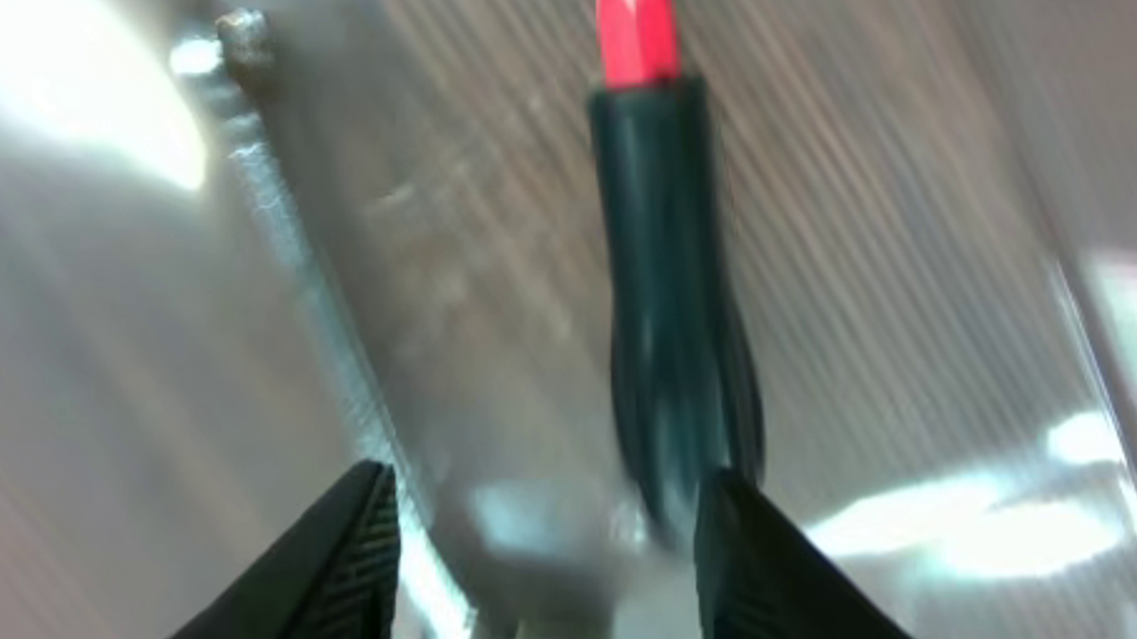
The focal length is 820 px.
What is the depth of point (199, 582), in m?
0.167
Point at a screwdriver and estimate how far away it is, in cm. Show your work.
Position in the image: (687, 399)
Endpoints: (596, 160), (713, 140)
Apparent size = √((713 − 596)² + (160 − 140)²) = 119 px
True size ≈ 1.8 cm
Depth = focal length × true size ÷ apparent size = 820 × 1.8 ÷ 119 = 12.4 cm
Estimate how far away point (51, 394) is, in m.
0.159
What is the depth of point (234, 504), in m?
0.161
